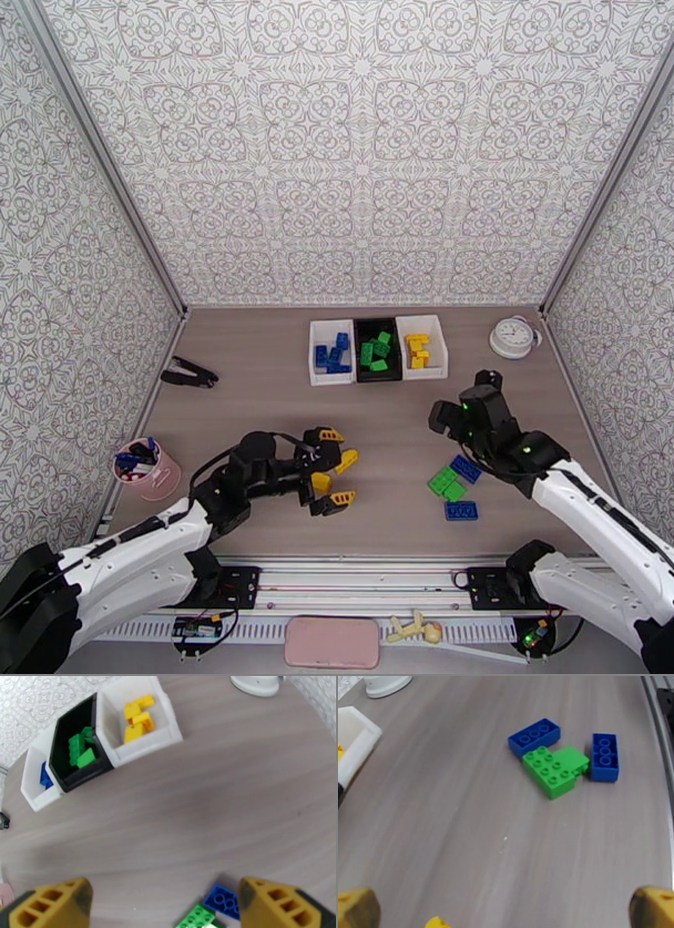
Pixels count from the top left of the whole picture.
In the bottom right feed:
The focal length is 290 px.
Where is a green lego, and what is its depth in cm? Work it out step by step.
Location: (555, 769)
Endpoints: (536, 782), (559, 762)
Size in pixels = √((559 - 536)² + (782 - 762)²) = 30 px
Physical size ≈ 3.5 cm
Distance = focal length × physical size / size in pixels = 290 × 3.5 / 30 = 33.8 cm
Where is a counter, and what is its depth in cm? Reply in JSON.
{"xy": [450, 832], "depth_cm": 30.4}
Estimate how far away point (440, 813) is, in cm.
32.6
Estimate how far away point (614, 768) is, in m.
0.300
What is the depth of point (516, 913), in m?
0.230
